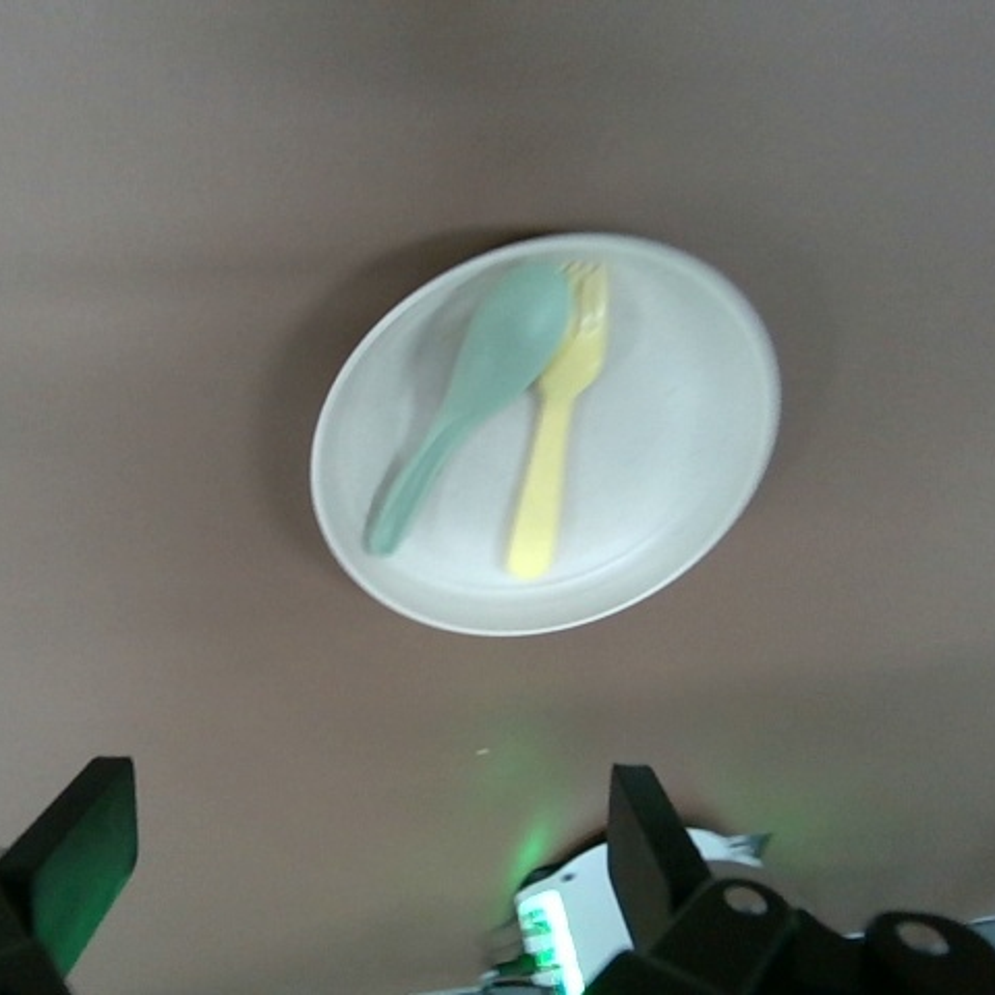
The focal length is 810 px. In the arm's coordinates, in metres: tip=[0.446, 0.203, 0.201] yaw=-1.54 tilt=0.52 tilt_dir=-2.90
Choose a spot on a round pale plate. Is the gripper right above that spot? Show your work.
Round pale plate: pixel (668, 444)
Going straight down, the gripper lands at: (338, 403)
Gap right in the picture ≈ 0.151 m
Gap up in the picture ≈ -0.045 m
Picture right, in the arm's axes = (cos(yaw), sin(yaw)) = (cos(-1.54), sin(-1.54)) = (0.031, -1.000)
Picture up, in the arm's axes = (-sin(yaw), cos(yaw)) = (1.000, 0.031)
Move = gap right · picture right + gap up · picture up = 0.151 · (0.031, -1.000) + (-0.045) · (1.000, 0.031) = (-0.040, -0.152) m
Goal = tip + move = (0.446, 0.203) + (-0.040, -0.152) = (0.406, 0.051) m
Distance to move = √((-0.040)² + (-0.152)²) = 0.157 m
Lined up (within 0.02 m)? 0.157 ≥ 0.02, so no
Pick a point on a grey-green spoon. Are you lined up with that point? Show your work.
Grey-green spoon: pixel (471, 396)
Going straight down, the gripper lands at: (338, 403)
Gap right in the picture ≈ 0.054 m
Gap up in the picture ≈ -0.003 m
Picture right, in the arm's axes = (cos(yaw), sin(yaw)) = (cos(-1.54), sin(-1.54)) = (0.031, -1.000)
Picture up, in the arm's axes = (-sin(yaw), cos(yaw)) = (1.000, 0.031)
Move = gap right · picture right + gap up · picture up = 0.054 · (0.031, -1.000) + (-0.003) · (1.000, 0.031) = (-0.001, -0.054) m
Goal = tip + move = (0.446, 0.203) + (-0.001, -0.054) = (0.445, 0.149) m
Distance to move = √((-0.001)² + (-0.054)²) = 0.054 m
Lined up (within 0.02 m)? 0.054 ≥ 0.02, so no
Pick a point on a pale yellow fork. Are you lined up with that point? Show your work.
Pale yellow fork: pixel (554, 425)
Going straight down, the gripper lands at: (338, 403)
Gap right in the picture ≈ 0.094 m
Gap up in the picture ≈ -0.027 m
Picture right, in the arm's axes = (cos(yaw), sin(yaw)) = (cos(-1.54), sin(-1.54)) = (0.031, -1.000)
Picture up, in the arm's axes = (-sin(yaw), cos(yaw)) = (1.000, 0.031)
Move = gap right · picture right + gap up · picture up = 0.094 · (0.031, -1.000) + (-0.027) · (1.000, 0.031) = (-0.024, -0.095) m
Goal = tip + move = (0.446, 0.203) + (-0.024, -0.095) = (0.422, 0.108) m
Distance to move = √((-0.024)² + (-0.095)²) = 0.098 m
Lined up (within 0.02 m)? 0.098 ≥ 0.02, so no
